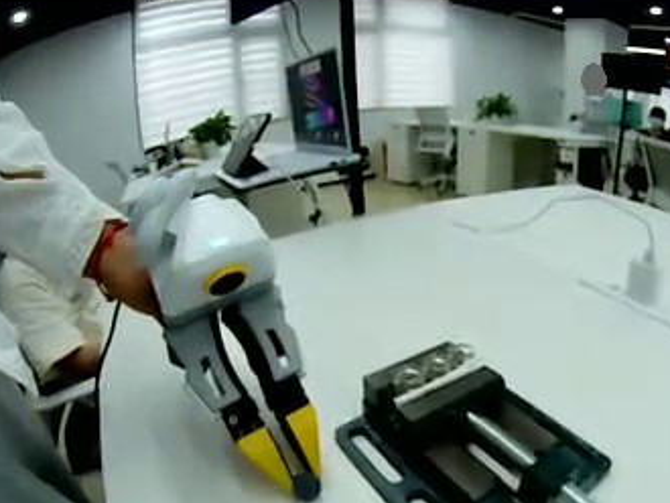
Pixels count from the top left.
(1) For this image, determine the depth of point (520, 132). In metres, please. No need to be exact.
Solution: 3.33 m
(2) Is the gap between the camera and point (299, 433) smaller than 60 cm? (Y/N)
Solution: Y
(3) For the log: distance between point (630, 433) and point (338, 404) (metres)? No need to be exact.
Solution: 0.23 m
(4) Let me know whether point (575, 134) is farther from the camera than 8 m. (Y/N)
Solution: N
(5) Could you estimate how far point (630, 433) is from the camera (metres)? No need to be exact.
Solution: 0.24 m
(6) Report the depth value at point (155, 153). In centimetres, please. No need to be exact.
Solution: 378 cm
